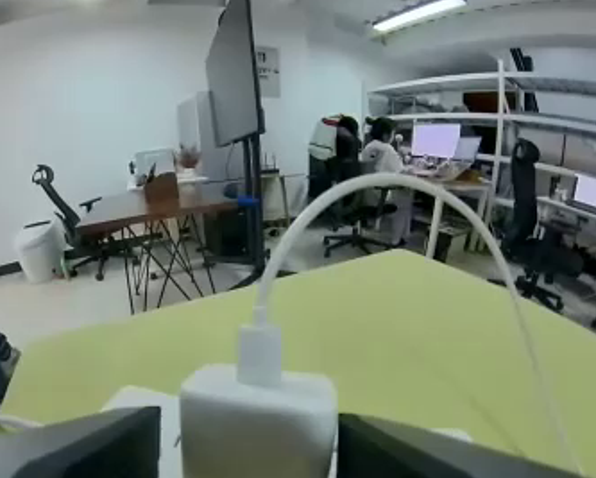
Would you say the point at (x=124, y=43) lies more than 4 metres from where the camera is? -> No.
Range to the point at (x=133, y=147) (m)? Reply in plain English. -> The point at (x=133, y=147) is at a depth of 2.43 metres.
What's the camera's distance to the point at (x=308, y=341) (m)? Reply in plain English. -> The point at (x=308, y=341) is at a depth of 0.24 metres.
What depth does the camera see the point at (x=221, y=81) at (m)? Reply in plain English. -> From the viewpoint of this photo, the point at (x=221, y=81) is 1.54 metres away.
